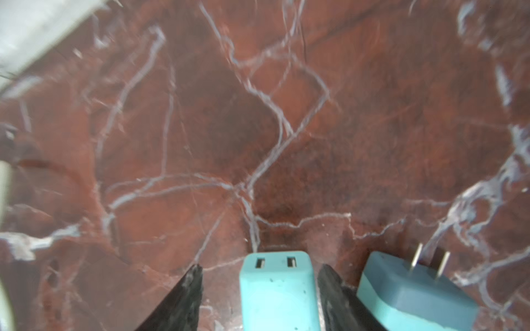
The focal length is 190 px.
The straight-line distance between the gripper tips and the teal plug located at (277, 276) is 0.4 inches.
